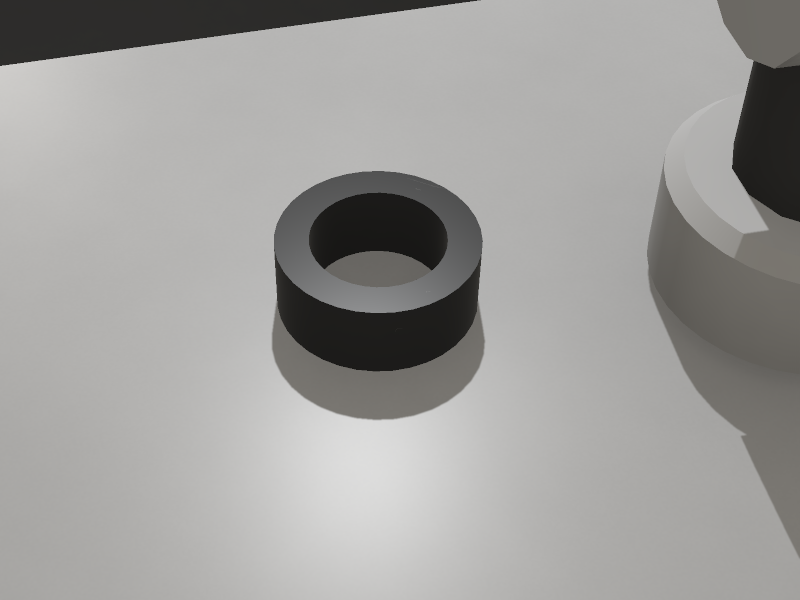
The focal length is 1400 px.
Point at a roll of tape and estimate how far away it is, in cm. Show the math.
Pixel: (377, 313)
Endpoints: (275, 271), (479, 271)
Apparent size = 479 − 275 = 204 px
True size ≈ 4.6 cm
Distance = focal length × true size / apparent size = 1400 × 4.6 / 204 = 31.6 cm
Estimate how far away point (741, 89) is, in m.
0.40
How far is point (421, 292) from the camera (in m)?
0.31
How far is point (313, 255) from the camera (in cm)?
33.1
